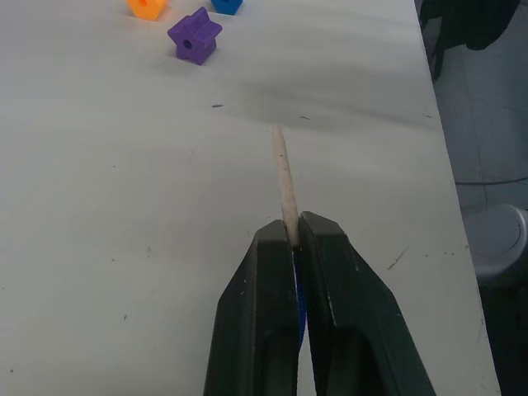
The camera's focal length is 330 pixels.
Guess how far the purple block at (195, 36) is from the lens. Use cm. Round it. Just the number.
24
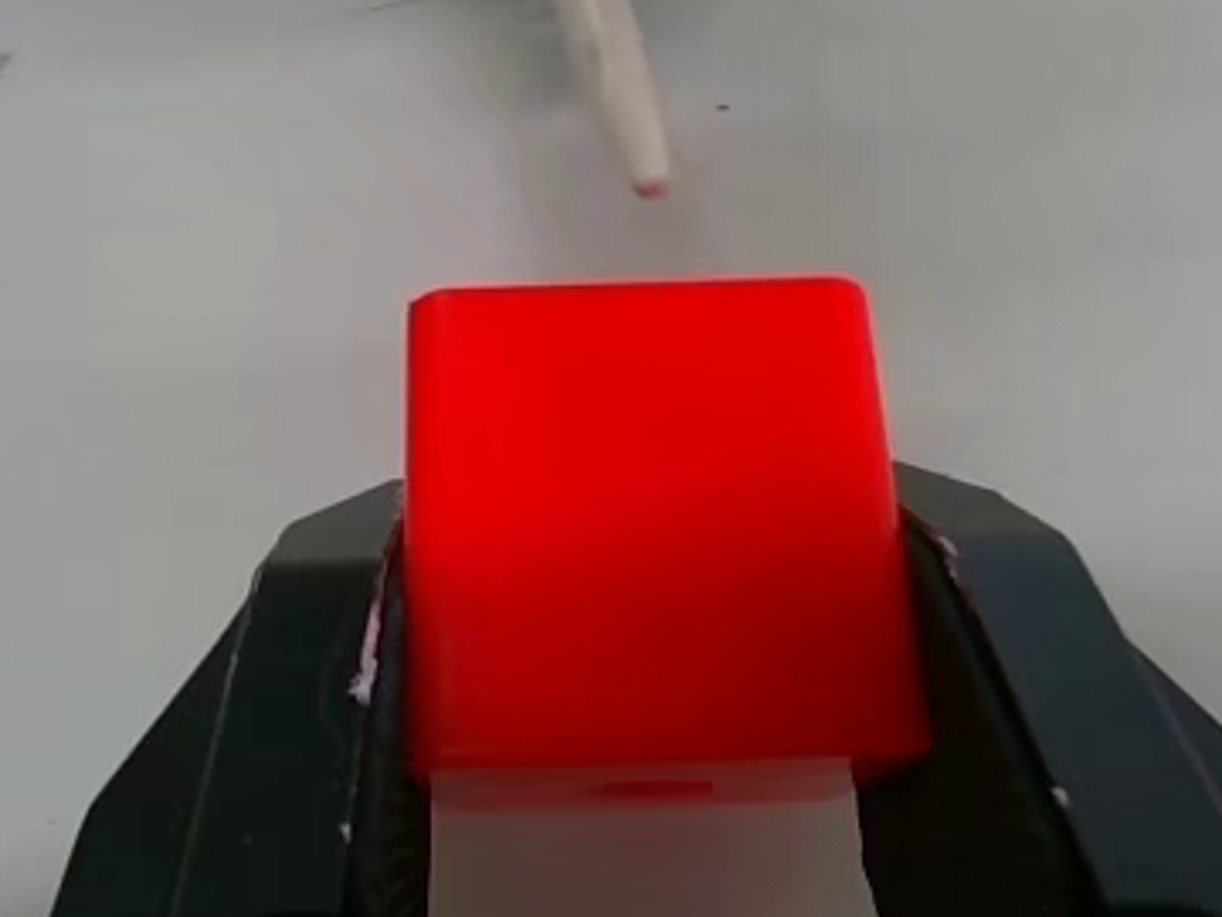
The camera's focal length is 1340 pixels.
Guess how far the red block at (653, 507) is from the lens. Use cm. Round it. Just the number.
8
